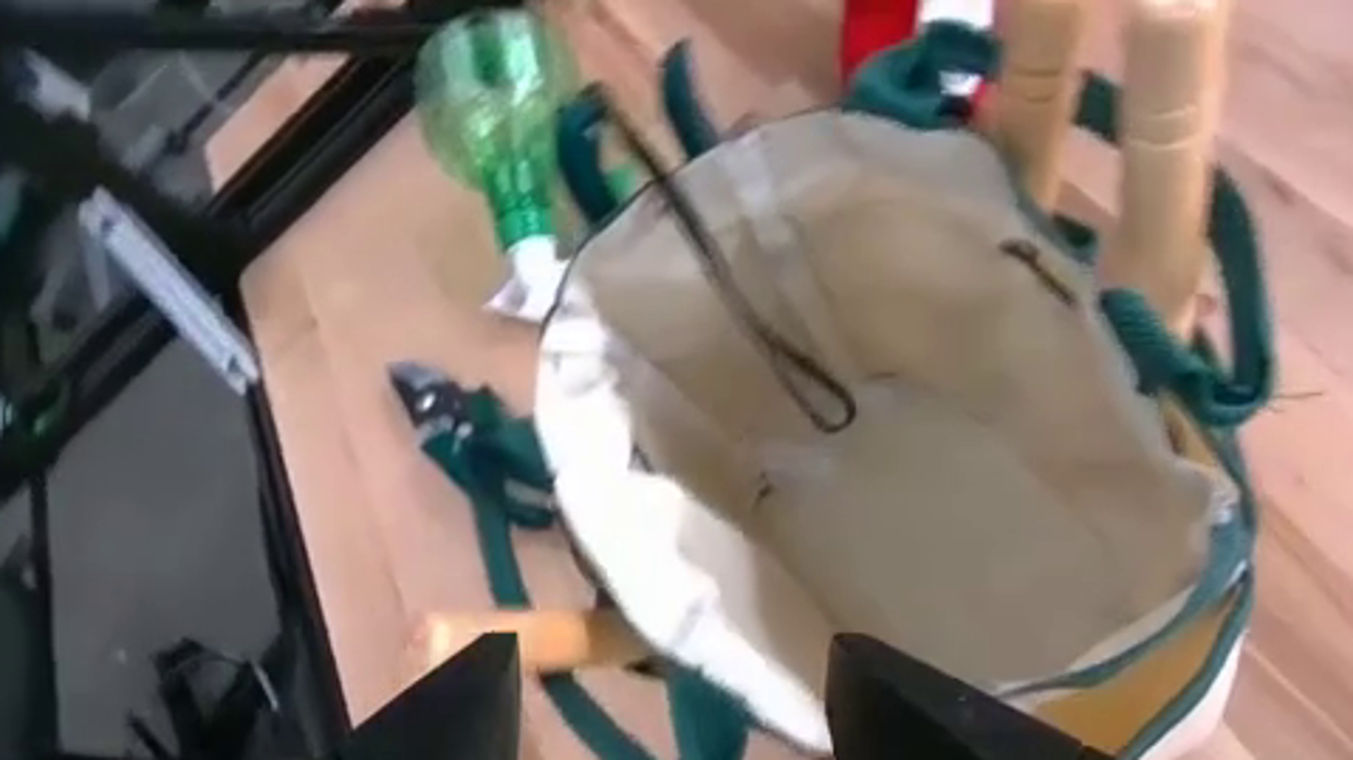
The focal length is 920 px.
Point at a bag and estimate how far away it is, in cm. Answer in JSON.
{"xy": [888, 442], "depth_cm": 36.1}
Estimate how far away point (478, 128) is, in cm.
47.8
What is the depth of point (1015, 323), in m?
0.265
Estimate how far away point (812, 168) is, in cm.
25.9
